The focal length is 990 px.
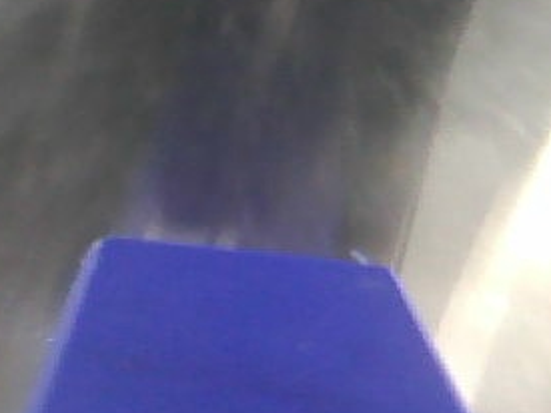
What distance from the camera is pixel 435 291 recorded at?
0.17m

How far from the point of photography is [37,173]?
0.543 feet

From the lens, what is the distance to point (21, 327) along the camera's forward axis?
0.17 m

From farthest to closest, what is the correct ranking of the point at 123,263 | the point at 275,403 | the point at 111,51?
the point at 111,51
the point at 123,263
the point at 275,403

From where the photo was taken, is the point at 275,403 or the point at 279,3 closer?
the point at 275,403

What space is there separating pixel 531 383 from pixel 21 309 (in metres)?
0.09

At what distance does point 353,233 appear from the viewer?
0.17 meters

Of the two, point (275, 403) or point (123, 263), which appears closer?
point (275, 403)

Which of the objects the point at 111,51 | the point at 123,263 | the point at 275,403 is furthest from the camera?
the point at 111,51

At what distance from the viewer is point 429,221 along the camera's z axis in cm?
17.2

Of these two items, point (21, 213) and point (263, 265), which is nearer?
point (263, 265)

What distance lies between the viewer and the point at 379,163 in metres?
0.17

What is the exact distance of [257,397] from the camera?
3.31 inches

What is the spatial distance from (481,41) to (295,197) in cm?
4.0

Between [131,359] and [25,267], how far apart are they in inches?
3.37

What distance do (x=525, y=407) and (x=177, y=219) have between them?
71 mm

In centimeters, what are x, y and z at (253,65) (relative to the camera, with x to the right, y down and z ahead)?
(-0.4, -2.3, 16.6)

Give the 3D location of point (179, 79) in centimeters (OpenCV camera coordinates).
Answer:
(-1.6, -2.1, 16.5)

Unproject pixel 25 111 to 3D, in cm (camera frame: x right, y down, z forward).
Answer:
(-4.1, -1.6, 16.4)

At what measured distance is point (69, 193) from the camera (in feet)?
0.55

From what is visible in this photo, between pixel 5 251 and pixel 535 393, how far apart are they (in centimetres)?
9.6

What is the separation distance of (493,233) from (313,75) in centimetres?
4.2

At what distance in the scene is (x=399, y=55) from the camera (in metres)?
0.17
